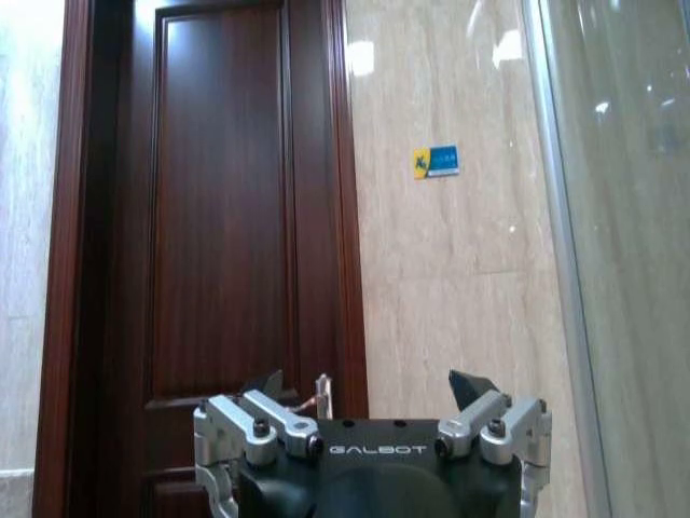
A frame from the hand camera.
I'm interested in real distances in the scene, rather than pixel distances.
Measure the straight-line distance from pixel (388, 85) to pixel (425, 234). About 34.8 centimeters
Quick one: depth of pixel (445, 235)? About 96.1 centimeters
Let me know whether pixel (527, 128) is farther from the camera than 200 centimeters. No
